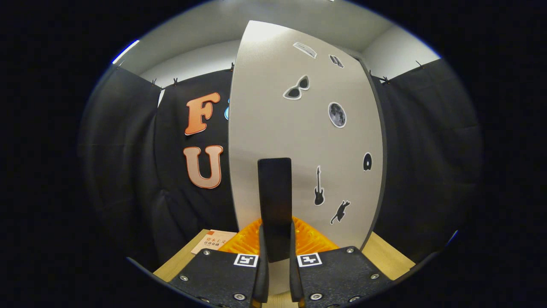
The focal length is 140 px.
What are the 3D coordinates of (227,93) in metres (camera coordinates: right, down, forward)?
(-0.305, -0.460, 0.728)

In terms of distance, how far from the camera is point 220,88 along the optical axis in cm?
73.3

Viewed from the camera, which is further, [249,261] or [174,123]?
[174,123]

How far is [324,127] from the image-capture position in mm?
190

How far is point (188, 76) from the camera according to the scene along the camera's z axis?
764mm

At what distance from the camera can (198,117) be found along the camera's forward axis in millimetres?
732

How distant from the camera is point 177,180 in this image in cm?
73.4

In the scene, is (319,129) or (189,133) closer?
(319,129)

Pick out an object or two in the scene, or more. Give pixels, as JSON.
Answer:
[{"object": "black upright handle", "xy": [274, 188]}, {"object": "shoe cabinet door", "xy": [277, 128]}]

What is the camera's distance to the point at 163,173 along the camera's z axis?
2.304ft

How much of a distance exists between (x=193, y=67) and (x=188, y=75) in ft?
0.413

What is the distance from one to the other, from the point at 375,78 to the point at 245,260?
55.17 inches

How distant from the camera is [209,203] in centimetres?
73.3

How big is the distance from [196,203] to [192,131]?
0.514 m

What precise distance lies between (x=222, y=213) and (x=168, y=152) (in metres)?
0.582

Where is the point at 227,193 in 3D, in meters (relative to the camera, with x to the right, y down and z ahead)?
(-0.275, 0.213, 0.723)

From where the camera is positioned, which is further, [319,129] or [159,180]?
[159,180]

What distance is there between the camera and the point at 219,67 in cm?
76.2
